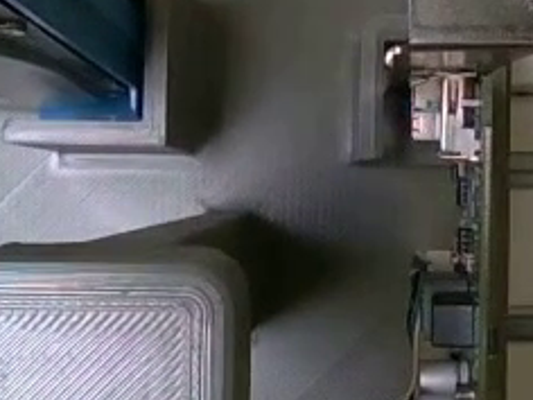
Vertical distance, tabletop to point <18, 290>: 14 cm
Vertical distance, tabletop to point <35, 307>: 14 cm
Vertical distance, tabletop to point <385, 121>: 4 cm
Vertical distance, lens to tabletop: 22 cm
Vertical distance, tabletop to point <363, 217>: 0 cm
